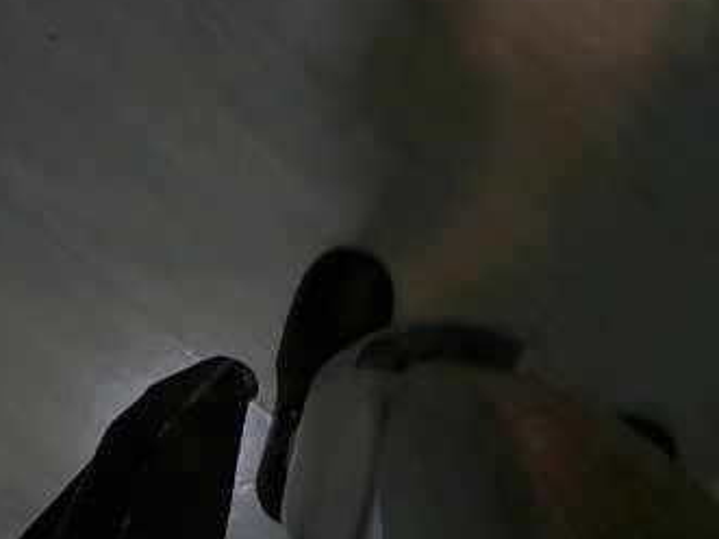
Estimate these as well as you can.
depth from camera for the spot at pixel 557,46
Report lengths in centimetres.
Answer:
60
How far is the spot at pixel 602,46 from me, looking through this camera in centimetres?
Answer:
60
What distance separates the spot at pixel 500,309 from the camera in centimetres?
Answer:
60
